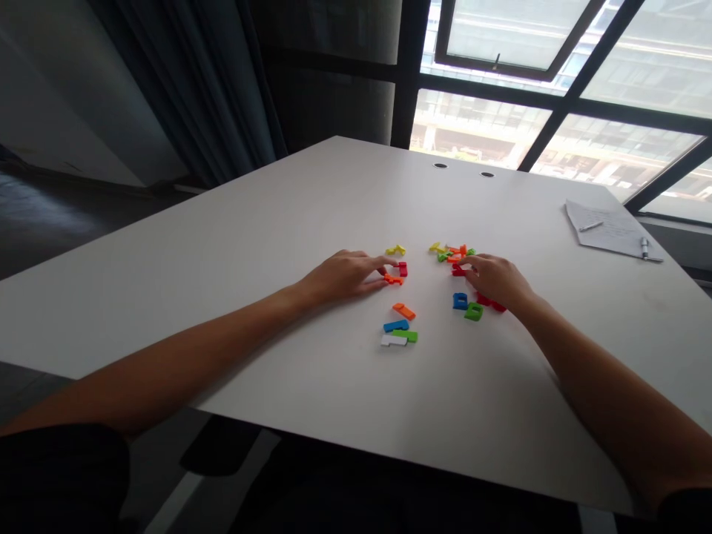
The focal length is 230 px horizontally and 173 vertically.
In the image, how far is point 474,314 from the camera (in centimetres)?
35.4

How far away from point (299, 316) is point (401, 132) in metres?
1.637

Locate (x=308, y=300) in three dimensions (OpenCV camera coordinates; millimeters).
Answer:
(-60, 60, 339)

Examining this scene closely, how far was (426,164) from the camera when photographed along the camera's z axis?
106.8 cm

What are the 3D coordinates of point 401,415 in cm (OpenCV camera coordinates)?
(5.3, 23.2, 26.8)

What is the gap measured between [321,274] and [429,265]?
0.738ft

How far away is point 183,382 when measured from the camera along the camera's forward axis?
0.302m

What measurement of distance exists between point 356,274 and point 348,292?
37 mm

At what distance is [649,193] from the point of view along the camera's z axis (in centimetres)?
110.2

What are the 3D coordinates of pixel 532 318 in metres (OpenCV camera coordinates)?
(0.234, 0.093, 0.267)

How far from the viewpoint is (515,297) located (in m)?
0.286

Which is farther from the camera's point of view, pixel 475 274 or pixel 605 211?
pixel 605 211

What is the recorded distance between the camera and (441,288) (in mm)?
410

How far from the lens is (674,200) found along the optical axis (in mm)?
1175

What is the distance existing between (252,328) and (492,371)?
325 millimetres

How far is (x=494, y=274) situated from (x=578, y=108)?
5.187 ft

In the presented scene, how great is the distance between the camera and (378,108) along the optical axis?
52.29 inches

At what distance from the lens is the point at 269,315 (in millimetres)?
325

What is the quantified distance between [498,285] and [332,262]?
0.846 ft
